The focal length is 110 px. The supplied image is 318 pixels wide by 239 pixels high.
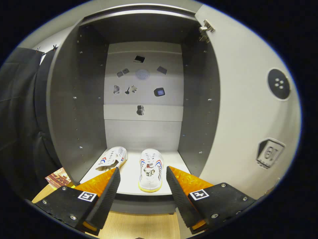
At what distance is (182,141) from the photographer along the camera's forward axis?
1.390 ft

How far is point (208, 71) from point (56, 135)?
0.392m

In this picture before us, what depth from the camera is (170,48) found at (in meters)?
0.401

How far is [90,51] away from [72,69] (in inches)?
4.93

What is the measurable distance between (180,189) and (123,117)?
1.307ft

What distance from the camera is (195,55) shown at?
10.87 inches

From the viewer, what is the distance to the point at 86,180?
214 millimetres

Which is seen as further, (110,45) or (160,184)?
(110,45)

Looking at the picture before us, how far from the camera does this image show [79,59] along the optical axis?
7.58 inches

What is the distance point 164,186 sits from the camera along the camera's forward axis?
0.246 m

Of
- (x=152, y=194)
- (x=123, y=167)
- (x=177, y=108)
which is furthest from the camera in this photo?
(x=177, y=108)

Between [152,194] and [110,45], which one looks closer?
[152,194]

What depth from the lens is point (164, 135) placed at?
0.465 m

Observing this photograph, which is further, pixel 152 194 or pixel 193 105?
pixel 193 105

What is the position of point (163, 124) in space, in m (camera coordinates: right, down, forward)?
(0.021, 0.023, 0.456)

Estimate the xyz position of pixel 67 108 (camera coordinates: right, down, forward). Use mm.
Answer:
(-213, -33, 189)

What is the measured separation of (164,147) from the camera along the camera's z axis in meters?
0.475

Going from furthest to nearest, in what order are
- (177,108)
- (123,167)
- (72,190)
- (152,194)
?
(177,108), (123,167), (152,194), (72,190)

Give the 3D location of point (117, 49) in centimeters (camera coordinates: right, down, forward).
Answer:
(-17.6, -38.2, 37.8)

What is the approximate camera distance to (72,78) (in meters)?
0.188

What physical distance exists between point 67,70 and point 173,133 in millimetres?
458

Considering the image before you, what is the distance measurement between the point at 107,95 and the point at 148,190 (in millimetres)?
426
